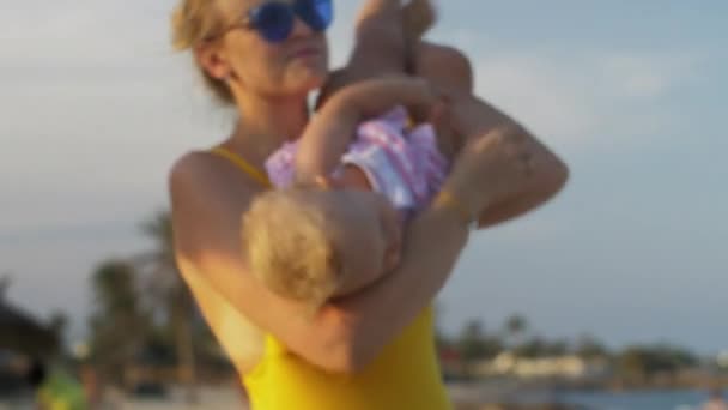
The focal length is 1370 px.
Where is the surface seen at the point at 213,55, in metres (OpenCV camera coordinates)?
(-0.24, -0.24, 2.19)

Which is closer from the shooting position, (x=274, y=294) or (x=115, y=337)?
(x=274, y=294)

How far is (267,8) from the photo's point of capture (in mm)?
2074

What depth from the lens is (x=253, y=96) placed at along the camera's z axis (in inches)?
86.2

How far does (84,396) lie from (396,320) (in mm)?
11612

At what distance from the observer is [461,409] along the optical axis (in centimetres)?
3859

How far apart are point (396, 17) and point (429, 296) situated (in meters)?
0.56

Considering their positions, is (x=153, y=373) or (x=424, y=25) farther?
(x=153, y=373)

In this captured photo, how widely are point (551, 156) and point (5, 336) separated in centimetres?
2232

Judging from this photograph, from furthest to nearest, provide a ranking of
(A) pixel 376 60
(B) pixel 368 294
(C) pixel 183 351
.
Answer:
(C) pixel 183 351 → (A) pixel 376 60 → (B) pixel 368 294

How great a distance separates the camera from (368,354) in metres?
1.81

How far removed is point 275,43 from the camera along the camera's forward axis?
2.08 meters

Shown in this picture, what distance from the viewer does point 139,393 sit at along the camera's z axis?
51125mm

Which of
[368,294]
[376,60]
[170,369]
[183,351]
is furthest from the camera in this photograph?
[170,369]

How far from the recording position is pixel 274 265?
1646 millimetres

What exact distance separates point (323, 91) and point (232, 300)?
1.21 ft

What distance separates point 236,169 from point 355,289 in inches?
16.7

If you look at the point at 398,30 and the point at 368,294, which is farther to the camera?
the point at 398,30

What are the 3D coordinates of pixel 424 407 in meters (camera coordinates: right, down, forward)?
(0.09, 0.30, 2.02)

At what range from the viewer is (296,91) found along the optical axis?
213cm

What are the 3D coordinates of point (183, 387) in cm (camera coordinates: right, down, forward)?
(-694, 703, 5272)

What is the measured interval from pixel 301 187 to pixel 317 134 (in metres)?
0.18

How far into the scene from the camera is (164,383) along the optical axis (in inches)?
2269
